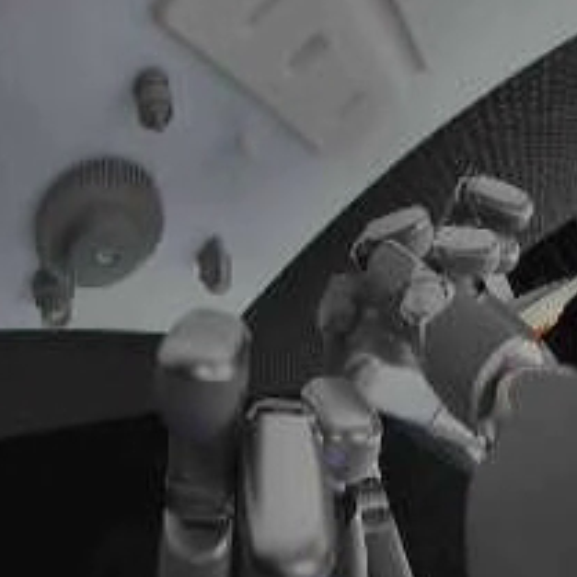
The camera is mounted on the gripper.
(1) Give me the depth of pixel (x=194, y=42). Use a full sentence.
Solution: Pixel (x=194, y=42) sits 13.3 centimeters from the camera.
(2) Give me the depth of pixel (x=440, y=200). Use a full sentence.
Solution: Pixel (x=440, y=200) sits 31.6 centimeters from the camera.
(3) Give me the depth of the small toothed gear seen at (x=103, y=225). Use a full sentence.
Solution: The small toothed gear seen at (x=103, y=225) sits 16.4 centimeters from the camera.
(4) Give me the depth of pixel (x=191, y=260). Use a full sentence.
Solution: Pixel (x=191, y=260) sits 24.6 centimeters from the camera.
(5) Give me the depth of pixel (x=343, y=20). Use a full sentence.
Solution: Pixel (x=343, y=20) sits 14.8 centimeters from the camera.
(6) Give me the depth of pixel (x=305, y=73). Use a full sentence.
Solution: Pixel (x=305, y=73) sits 16.3 centimeters from the camera.
